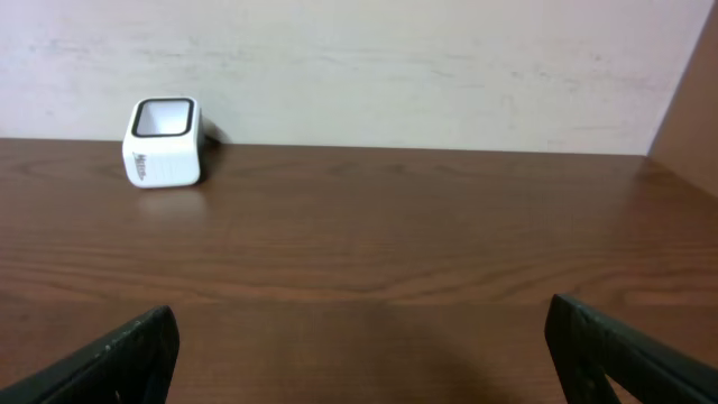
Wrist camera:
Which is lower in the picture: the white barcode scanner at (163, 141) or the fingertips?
the fingertips
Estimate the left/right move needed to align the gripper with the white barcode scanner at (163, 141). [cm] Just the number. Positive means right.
-24.3
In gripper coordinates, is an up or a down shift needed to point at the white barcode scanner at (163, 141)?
down
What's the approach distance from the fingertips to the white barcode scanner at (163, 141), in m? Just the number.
0.368
